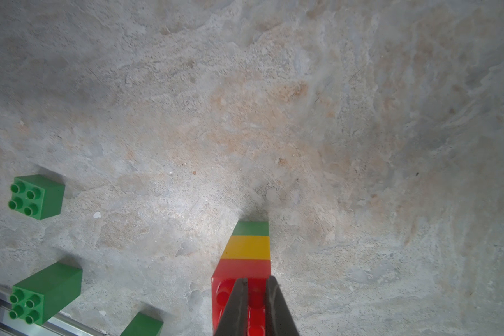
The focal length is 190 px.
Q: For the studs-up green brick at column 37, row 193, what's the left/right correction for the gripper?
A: 21.3 cm left.
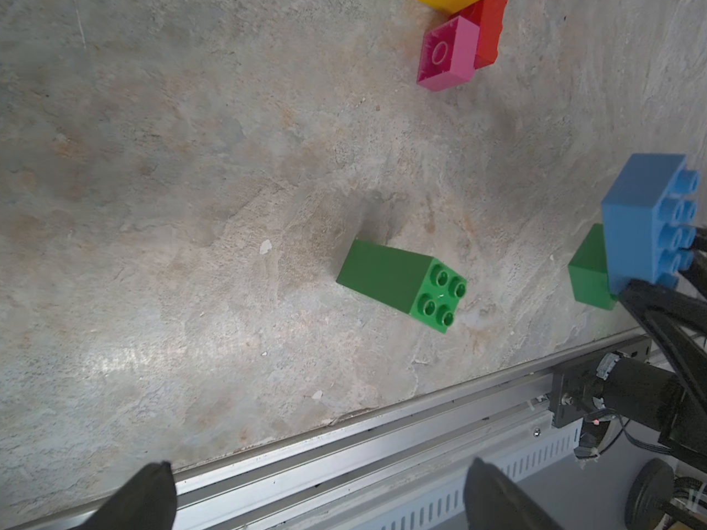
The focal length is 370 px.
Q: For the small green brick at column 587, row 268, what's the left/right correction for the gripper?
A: 14.9 cm right.
